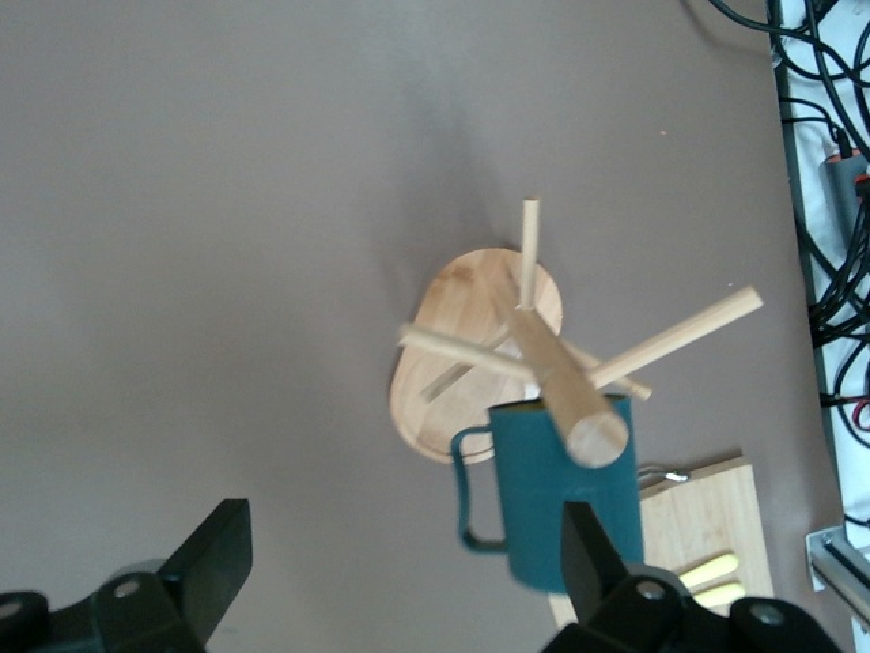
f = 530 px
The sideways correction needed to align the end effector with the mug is 59 mm to the right.
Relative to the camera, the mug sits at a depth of 264 mm.
